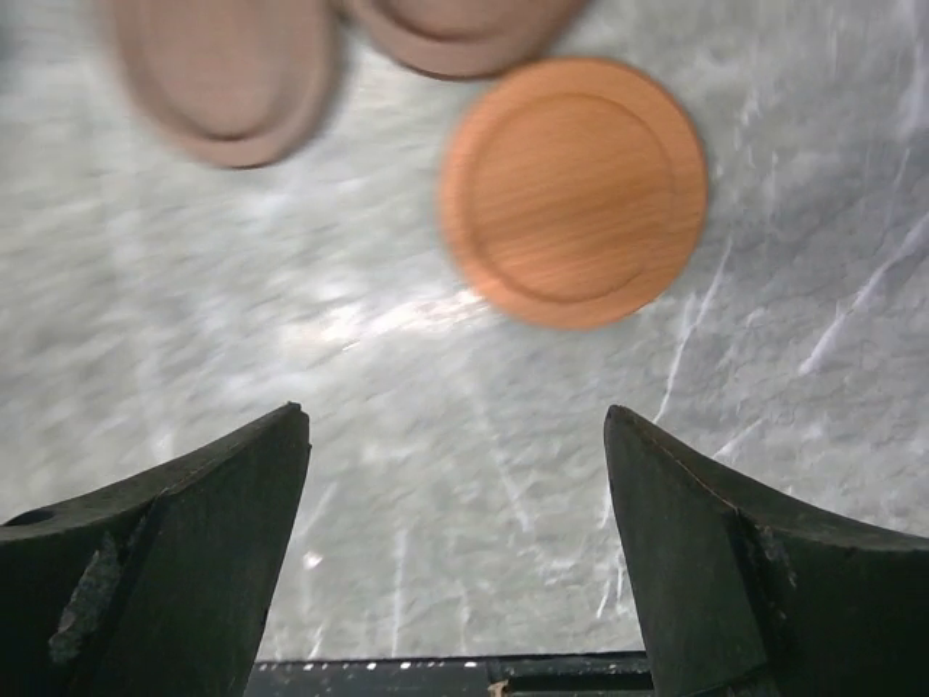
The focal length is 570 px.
> Which direction, left or right, aligns the end effector with the smooth orange coaster at x=572, y=204?
a: left
b: right
b
> Tell me the along-axis distance from the gripper's tips to the smooth orange coaster at x=572, y=204.
a: 0.079 m
b: 0.038 m
c: 0.332 m
d: 0.162 m
a
